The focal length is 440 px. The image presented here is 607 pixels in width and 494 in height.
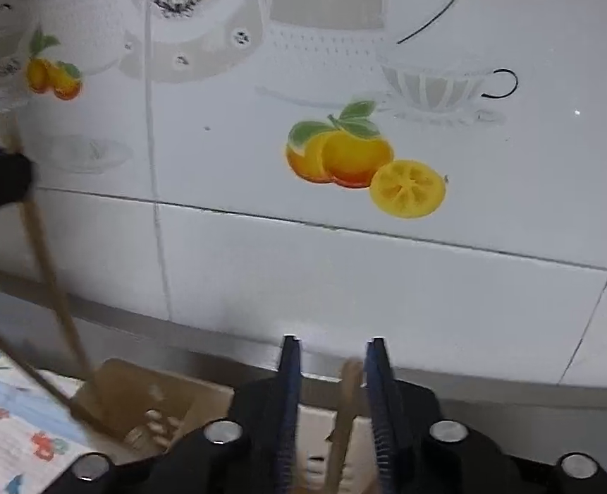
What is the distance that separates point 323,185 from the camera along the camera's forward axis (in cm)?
27.2

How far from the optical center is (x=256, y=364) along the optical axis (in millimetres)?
326

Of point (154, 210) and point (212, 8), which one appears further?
point (154, 210)

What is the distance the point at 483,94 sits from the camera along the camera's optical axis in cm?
22.1

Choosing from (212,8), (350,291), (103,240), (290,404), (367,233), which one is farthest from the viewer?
(103,240)

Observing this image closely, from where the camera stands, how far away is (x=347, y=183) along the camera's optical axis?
0.879 feet

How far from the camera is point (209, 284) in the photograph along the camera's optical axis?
33.3cm

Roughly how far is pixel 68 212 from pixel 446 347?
13.00 inches

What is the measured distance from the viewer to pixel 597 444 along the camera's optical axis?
0.294 m

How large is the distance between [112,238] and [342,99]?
21.9cm

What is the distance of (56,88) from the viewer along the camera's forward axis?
283 millimetres

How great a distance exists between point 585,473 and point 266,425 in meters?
0.066

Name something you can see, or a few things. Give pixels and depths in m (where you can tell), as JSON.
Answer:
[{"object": "thin wooden chopstick", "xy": [51, 278]}, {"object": "cream slotted plastic utensil basket", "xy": [146, 398], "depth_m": 0.283}]

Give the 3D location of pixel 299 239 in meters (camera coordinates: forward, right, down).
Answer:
(0.295, -0.003, -0.005)

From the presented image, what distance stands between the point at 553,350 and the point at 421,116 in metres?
0.206

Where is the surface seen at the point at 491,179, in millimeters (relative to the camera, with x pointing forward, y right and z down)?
(243, 113, -41)

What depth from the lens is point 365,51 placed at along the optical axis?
0.744ft

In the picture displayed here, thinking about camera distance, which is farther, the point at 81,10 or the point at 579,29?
the point at 81,10
